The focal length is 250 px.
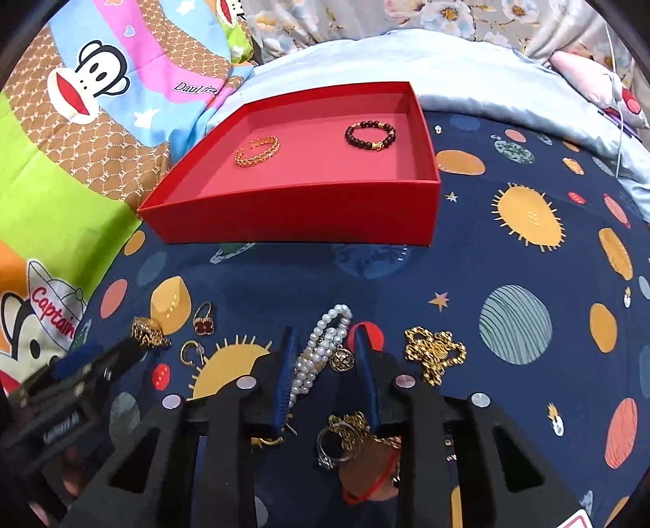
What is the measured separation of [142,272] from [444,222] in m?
0.273

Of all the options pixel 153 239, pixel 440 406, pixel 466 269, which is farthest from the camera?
pixel 153 239

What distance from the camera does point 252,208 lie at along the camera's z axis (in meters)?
0.152

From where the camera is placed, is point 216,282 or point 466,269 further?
point 216,282

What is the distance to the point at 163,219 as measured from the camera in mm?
181

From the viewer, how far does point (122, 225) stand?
0.255m

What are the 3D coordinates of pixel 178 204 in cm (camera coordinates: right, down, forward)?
(-11.1, -5.1, 16.0)

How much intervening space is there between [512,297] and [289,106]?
348mm

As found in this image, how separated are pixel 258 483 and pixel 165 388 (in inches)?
3.48

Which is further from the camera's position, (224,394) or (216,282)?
(216,282)

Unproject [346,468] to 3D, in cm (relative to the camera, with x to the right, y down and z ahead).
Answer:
(0.9, 9.2, 9.2)

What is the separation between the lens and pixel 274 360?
9.0cm

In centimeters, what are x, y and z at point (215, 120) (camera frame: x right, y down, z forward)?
(-18.9, -26.2, 34.2)

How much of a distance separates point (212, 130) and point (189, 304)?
0.225 metres

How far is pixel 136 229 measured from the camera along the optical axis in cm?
28.0

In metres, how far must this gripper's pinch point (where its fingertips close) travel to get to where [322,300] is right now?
0.027

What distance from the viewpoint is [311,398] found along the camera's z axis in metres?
0.117

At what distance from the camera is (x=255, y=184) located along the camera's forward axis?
238 millimetres

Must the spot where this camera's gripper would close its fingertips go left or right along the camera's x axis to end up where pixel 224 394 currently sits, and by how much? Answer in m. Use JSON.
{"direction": "left", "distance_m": 0.032}

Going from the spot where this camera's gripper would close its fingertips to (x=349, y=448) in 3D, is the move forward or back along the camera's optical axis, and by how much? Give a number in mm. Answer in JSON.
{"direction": "back", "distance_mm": 32}

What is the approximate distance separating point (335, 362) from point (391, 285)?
5.2cm

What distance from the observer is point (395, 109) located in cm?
27.3

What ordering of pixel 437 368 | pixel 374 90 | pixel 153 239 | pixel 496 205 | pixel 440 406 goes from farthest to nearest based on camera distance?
pixel 374 90 > pixel 153 239 > pixel 496 205 > pixel 437 368 > pixel 440 406

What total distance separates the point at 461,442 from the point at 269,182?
0.247 metres

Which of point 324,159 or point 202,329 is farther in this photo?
point 324,159

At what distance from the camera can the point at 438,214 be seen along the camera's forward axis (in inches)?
6.47

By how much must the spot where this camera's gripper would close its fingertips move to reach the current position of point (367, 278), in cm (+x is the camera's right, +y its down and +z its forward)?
(2.3, -3.4, 1.6)
